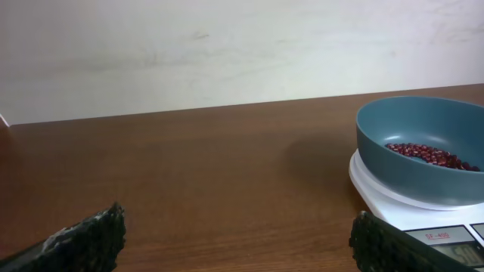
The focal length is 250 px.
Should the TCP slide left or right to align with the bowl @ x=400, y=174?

right

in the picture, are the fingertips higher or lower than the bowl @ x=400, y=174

lower

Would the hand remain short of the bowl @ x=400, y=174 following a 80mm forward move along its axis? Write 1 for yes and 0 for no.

1

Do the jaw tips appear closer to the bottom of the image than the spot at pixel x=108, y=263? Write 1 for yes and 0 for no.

0

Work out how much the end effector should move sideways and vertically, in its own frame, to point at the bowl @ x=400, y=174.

160mm right; 70mm down

